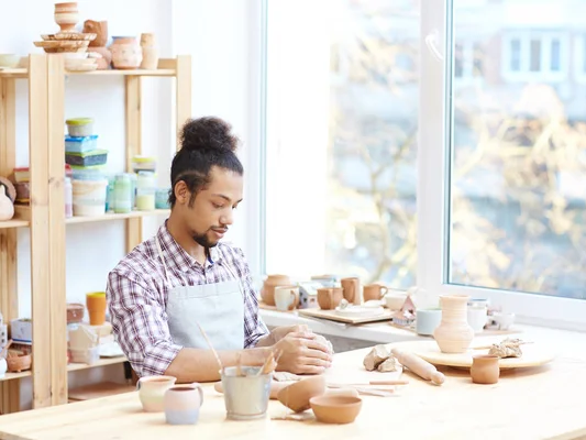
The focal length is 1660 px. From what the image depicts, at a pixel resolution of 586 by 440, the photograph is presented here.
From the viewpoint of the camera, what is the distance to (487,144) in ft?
20.1

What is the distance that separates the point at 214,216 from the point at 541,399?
3.57 ft

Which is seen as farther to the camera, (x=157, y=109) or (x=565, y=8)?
(x=157, y=109)

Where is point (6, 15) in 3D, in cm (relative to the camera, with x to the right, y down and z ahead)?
(-102, -72, 589)

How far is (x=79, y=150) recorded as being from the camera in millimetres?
5954

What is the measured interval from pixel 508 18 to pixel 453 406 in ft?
8.47

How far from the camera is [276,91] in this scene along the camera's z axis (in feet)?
23.6

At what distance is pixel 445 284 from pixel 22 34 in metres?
1.82

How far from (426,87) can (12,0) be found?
5.14 ft

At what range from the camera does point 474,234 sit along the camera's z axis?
6.20 m

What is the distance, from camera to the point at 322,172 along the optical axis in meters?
7.00

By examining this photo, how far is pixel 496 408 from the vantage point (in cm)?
367

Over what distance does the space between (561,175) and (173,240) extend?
1823 millimetres

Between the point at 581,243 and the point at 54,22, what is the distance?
2.07 meters

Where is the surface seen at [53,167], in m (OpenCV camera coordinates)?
(-0.81, -0.18, 5.61)

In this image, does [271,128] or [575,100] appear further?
[271,128]

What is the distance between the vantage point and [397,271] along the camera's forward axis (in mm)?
6631

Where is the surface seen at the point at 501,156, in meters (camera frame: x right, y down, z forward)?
(0.76, -0.23, 6.07)

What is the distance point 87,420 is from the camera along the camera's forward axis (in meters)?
3.44

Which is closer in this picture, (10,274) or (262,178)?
(10,274)

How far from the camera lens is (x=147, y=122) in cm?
670
